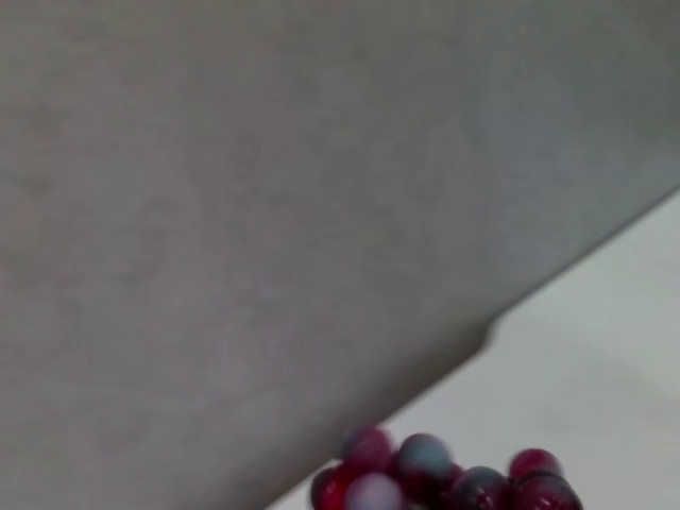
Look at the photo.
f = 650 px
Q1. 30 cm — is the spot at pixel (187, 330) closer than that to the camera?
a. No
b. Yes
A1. a

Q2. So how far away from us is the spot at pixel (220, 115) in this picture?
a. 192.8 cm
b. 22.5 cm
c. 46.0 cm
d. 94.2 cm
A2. c

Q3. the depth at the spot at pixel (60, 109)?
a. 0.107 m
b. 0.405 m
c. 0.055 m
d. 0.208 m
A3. b

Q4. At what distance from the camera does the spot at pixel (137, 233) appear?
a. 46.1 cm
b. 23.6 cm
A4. a

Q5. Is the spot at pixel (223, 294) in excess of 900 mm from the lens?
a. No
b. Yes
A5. a

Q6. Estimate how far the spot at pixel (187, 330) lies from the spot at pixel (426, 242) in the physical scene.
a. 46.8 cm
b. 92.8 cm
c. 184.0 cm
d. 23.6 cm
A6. d

